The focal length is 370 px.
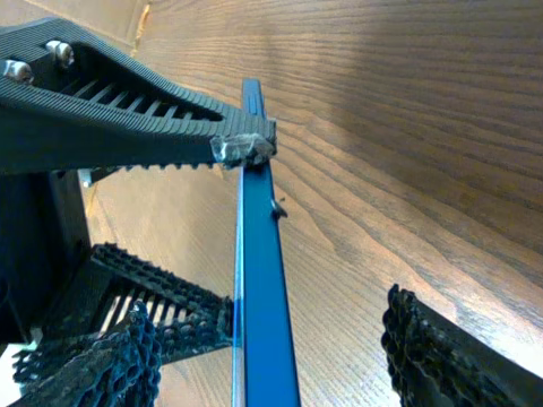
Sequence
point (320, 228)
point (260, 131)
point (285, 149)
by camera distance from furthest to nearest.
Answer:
point (285, 149) > point (320, 228) > point (260, 131)

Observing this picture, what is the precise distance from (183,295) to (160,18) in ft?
2.103

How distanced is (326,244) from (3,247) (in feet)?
0.570

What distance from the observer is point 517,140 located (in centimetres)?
16.1

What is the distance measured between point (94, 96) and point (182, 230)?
1.021ft

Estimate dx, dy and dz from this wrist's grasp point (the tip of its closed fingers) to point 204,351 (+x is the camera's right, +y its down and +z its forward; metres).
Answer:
(-0.021, 0.021, 0.041)

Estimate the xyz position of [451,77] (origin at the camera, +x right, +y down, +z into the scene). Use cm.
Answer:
(9.2, -6.5, 19.0)

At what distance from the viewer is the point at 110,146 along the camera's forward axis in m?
0.078

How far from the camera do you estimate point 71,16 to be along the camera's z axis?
2.171ft

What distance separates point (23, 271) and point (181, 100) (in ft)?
0.264

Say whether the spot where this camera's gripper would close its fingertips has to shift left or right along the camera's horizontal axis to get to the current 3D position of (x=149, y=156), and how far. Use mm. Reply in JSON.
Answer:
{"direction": "left", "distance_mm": 24}

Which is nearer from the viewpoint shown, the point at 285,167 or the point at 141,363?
the point at 141,363

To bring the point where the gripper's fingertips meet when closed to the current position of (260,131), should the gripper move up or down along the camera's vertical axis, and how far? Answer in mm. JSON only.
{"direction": "up", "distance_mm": 54}

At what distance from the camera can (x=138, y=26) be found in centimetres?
72.3

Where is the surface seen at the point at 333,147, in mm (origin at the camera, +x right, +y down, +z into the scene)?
(41, -37, 247)

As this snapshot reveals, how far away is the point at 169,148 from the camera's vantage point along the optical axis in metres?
0.083

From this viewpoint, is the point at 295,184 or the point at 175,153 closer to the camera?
the point at 175,153

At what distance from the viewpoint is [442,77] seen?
194mm

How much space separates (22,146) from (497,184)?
176 mm

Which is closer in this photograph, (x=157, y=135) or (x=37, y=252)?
(x=157, y=135)

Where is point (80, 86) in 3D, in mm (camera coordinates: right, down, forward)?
(-56, -34, 105)

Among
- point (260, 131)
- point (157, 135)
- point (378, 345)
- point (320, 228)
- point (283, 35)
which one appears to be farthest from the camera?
point (283, 35)

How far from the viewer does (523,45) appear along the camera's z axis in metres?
0.166

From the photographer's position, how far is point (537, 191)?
0.151 m

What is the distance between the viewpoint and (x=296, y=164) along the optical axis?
0.897ft

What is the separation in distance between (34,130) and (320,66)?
0.774 ft

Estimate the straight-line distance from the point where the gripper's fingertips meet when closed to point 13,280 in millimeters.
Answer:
82
